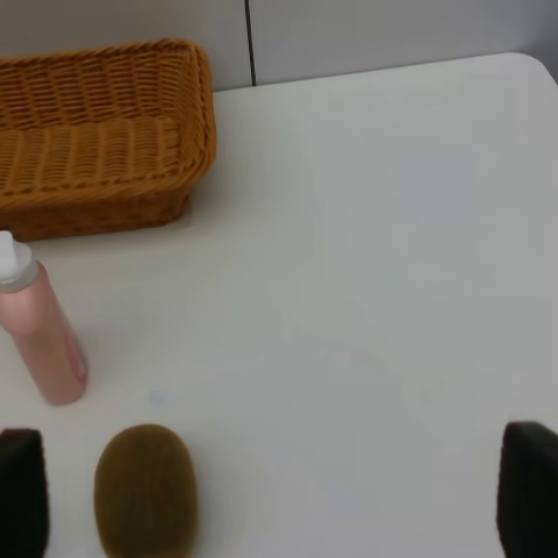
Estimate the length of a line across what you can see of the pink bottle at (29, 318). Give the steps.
Physical span ≈ 3.2 cm
Edge pixels: (6, 329), (60, 305)
Apparent span = sqrt((60 - 6)^2 + (329 - 305)^2) = 59 px
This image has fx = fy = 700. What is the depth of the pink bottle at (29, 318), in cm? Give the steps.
Distance = focal length * physical span / apparent span = 700 * 3.2 / 59 = 38.0 cm
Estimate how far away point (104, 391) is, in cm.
44.9
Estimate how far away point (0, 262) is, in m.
0.366
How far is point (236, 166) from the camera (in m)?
0.585
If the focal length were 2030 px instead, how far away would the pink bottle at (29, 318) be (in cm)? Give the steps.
Distance = focal length * physical span / apparent span = 2030 * 3.2 / 59 = 110.1 cm
